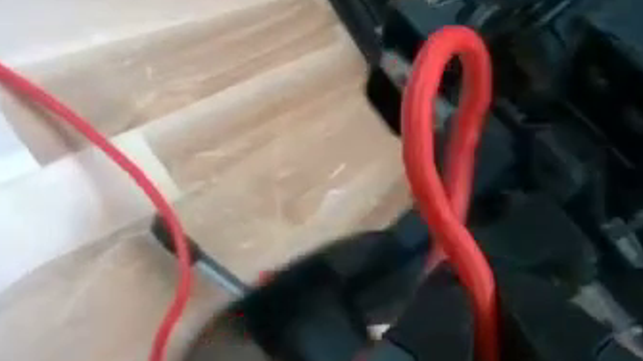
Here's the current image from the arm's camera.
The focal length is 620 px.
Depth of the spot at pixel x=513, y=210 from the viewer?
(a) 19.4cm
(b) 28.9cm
a
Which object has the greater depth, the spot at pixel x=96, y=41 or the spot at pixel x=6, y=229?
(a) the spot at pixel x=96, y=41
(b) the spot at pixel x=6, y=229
a
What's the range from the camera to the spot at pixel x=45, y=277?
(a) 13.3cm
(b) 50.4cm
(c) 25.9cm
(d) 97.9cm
c
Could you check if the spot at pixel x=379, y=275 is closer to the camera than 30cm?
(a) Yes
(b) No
a
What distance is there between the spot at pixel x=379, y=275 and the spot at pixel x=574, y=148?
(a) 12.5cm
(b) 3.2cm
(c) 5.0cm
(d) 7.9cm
d
